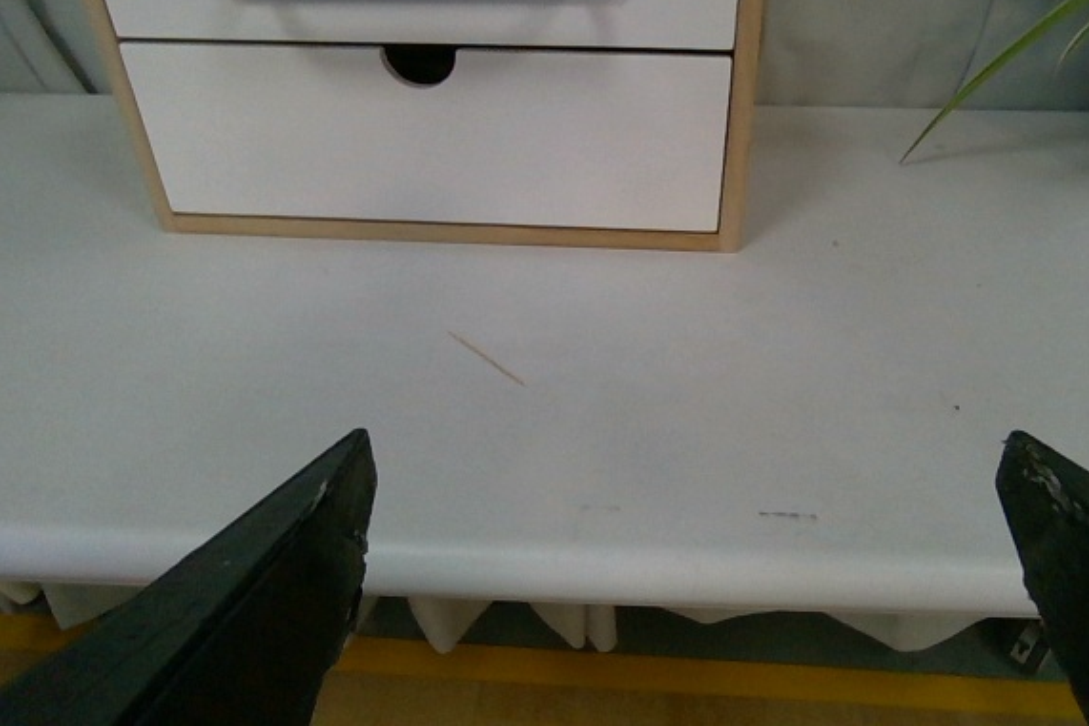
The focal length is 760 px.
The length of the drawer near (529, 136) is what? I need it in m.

about 0.321 metres

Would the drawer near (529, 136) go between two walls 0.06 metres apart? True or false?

false

